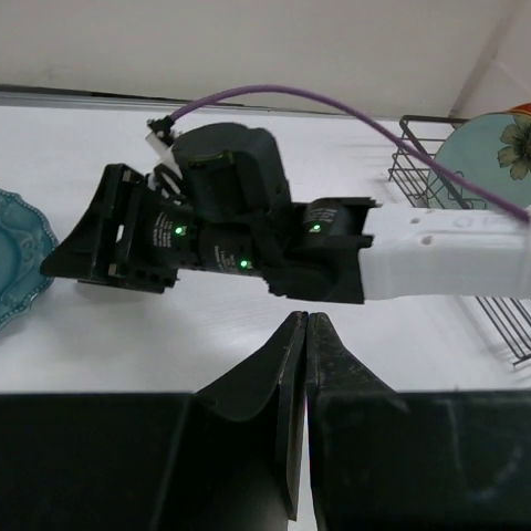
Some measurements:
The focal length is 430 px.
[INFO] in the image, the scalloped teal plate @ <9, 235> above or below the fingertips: above
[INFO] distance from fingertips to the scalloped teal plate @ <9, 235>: 0.41 meters
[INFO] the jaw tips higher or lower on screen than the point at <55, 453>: higher
